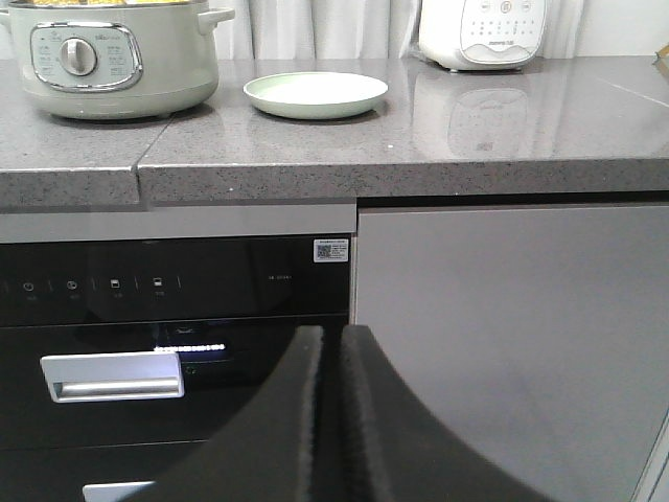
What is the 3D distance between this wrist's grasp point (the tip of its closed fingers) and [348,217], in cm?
45.7

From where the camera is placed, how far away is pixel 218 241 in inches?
22.82

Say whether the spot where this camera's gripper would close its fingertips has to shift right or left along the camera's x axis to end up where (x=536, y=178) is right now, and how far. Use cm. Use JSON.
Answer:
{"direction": "right", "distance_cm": 21.5}

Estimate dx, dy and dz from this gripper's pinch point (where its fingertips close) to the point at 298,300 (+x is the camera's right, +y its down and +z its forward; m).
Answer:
(-0.043, 0.046, 0.505)

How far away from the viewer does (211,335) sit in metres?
0.640

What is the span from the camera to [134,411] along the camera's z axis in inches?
27.21

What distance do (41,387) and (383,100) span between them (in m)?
0.596

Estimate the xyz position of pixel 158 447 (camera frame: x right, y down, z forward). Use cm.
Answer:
(-24.2, 29.0, 72.7)

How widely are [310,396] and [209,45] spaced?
0.681 meters

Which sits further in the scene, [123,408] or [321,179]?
[123,408]

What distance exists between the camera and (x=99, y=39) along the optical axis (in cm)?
57.8

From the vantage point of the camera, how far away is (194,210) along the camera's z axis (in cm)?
55.7

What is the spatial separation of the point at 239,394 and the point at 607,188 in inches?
20.01

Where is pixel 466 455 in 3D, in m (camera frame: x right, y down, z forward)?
(0.018, 0.029, 0.071)

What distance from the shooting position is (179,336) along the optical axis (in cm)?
63.8

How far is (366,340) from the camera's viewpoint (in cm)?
11.0

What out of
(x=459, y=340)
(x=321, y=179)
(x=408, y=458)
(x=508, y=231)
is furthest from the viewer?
(x=459, y=340)

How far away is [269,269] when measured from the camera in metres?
0.602

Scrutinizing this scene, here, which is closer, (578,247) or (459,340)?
(578,247)

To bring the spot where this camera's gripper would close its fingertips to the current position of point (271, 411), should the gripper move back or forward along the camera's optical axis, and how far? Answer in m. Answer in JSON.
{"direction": "back", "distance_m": 0.040}

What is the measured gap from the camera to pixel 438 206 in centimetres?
57.9

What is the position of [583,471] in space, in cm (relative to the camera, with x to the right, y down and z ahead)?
(38.3, 36.0, 81.1)

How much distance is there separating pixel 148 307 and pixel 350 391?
571 mm

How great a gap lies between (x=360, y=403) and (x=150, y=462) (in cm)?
76.3

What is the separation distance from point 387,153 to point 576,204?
0.222 metres

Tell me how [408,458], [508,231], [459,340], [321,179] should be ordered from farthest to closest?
1. [459,340]
2. [508,231]
3. [321,179]
4. [408,458]

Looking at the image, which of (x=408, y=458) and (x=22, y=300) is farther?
(x=22, y=300)
